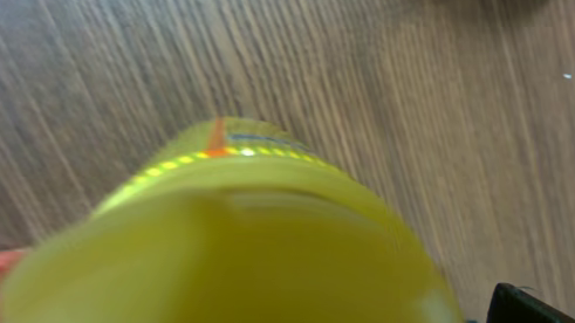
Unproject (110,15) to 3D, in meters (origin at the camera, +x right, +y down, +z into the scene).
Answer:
(-0.051, -0.043, 0.113)

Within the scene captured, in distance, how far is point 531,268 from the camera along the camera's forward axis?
0.154 meters

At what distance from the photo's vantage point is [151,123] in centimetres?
12.0

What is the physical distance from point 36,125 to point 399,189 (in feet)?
0.392

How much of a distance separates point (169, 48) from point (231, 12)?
2.2cm

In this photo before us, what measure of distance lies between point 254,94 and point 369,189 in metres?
0.052

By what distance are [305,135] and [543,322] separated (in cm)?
8.3

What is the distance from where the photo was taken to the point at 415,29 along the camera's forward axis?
12.8 cm

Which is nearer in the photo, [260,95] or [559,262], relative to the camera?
[260,95]

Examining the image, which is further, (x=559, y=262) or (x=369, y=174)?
(x=559, y=262)

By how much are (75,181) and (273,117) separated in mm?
65

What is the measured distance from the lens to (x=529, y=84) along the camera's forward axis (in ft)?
0.454

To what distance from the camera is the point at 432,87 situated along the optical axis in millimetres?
132

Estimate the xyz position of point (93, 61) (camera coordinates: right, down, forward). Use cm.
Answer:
(-5.7, -3.0, 11.4)

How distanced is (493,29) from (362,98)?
5.5 cm

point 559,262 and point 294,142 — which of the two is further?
point 559,262

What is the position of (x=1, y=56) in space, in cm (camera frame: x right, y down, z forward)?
(-8.1, -3.0, 11.1)

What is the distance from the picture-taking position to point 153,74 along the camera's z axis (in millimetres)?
118

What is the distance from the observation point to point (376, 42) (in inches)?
4.98

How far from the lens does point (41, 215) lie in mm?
120

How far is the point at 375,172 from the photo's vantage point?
13.5cm
